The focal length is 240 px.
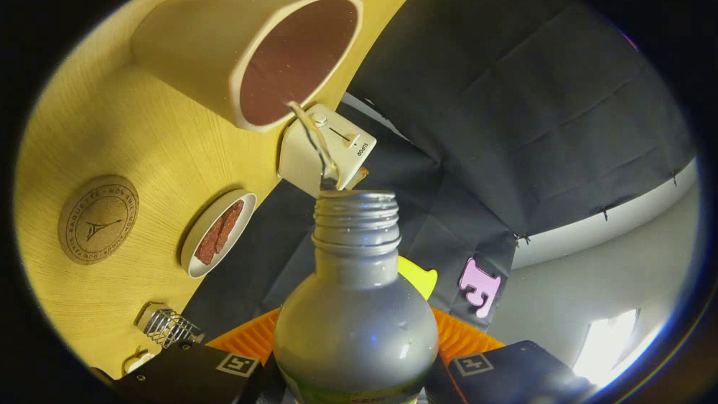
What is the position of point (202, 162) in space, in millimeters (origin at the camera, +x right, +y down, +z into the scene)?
(-174, -53, 217)

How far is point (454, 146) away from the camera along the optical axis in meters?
0.977

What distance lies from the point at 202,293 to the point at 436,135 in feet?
3.622

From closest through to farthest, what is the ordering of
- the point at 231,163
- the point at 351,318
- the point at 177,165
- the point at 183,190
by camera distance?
1. the point at 351,318
2. the point at 177,165
3. the point at 183,190
4. the point at 231,163

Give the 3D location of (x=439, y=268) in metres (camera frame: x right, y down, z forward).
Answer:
(0.335, 0.311, 0.904)

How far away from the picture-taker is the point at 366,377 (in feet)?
0.188

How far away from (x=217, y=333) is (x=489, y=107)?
131.0cm

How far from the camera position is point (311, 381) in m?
0.059

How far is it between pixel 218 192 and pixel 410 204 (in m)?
0.745

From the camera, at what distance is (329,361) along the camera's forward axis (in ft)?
0.196

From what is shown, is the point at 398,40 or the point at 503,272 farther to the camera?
the point at 503,272

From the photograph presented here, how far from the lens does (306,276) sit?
0.660m

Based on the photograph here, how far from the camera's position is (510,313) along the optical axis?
1.974 meters

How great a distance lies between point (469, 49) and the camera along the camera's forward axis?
61.4cm

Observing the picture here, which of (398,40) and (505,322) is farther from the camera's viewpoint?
(505,322)

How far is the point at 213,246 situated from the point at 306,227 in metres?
0.385

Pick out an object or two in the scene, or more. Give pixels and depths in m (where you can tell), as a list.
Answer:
- metal clip (169,326)
- clear plastic bottle (355,324)
- round cork coaster (98,219)
- cream cup (246,52)
- switch (351,141): 0.412 m
- yellow wooden table (103,138)

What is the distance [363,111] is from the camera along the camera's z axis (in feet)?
3.251
